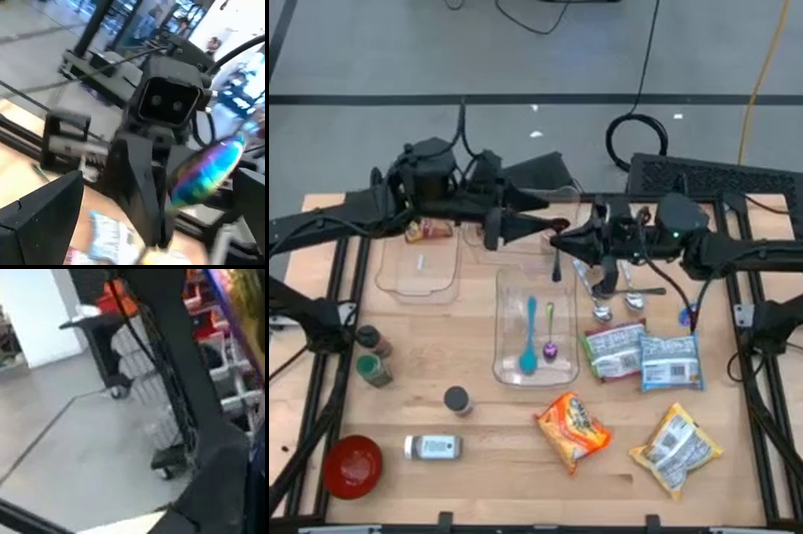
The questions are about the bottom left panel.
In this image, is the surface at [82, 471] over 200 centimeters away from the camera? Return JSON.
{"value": true}

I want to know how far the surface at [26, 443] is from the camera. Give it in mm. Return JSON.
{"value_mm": 4211}

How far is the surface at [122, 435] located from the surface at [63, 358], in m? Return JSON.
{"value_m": 1.914}

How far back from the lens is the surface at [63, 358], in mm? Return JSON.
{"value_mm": 5413}

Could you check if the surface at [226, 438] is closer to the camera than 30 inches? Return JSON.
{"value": true}

